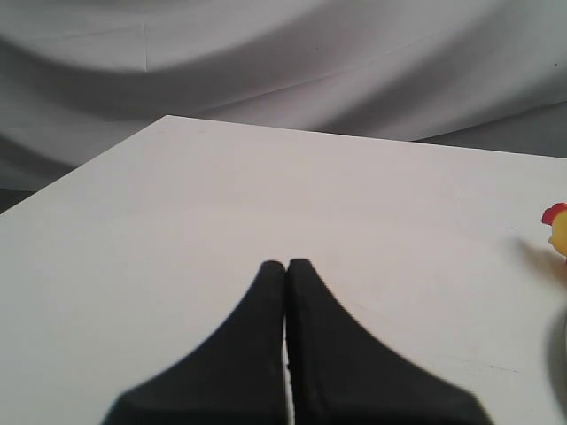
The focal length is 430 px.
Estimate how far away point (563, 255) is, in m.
0.41
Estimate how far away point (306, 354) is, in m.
0.07
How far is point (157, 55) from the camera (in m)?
0.96
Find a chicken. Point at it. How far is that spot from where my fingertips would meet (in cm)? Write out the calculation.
Where the fingertips would meet: pixel (287, 308), depth ≈ 12.0 cm
Chicken: pixel (554, 217), depth ≈ 42.4 cm
Forward = object depth − fingertip depth = 42.4 − 12.0 = 30.4 cm
Right of the fingertips ≈ 26.0 cm
Down from the fingertips ≈ -0.8 cm
Distance = √(forward² + right² + down²) = √(30.4² + 26.0² + (-0.8)²) = 40.0 cm
